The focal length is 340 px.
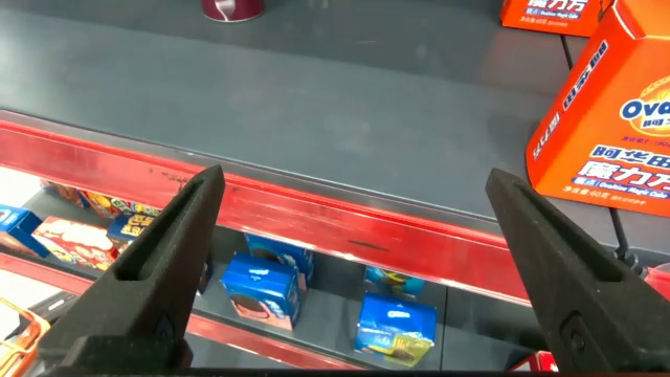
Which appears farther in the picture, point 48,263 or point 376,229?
point 48,263

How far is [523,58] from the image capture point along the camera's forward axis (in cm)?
27.4

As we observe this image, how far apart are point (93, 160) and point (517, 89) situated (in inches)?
11.16

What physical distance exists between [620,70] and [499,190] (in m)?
0.07

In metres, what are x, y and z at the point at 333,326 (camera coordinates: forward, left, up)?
(0.489, 0.003, -0.196)

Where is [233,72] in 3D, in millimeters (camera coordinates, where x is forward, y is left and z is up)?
(253, 75, 85)

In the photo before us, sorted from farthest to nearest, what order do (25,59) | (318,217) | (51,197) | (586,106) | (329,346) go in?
(51,197) → (329,346) → (25,59) → (318,217) → (586,106)

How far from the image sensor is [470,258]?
17.4 cm

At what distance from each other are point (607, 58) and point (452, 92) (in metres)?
0.11

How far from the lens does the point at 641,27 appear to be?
12.3 cm

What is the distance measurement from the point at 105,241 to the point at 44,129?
1.031ft

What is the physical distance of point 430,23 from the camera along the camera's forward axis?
0.31 metres

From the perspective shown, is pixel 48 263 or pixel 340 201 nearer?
pixel 340 201

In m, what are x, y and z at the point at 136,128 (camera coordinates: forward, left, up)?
(0.210, 0.122, 0.037)

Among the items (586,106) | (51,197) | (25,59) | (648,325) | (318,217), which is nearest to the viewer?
(648,325)

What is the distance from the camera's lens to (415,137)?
0.692 feet

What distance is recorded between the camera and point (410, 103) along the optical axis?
23.3cm

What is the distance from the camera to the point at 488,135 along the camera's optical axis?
21.4cm

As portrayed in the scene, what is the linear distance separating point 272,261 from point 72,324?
0.38m

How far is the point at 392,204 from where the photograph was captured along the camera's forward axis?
0.18 m

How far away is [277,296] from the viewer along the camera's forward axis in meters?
0.41

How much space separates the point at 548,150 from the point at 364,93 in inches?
4.65

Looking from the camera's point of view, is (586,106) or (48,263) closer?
(586,106)
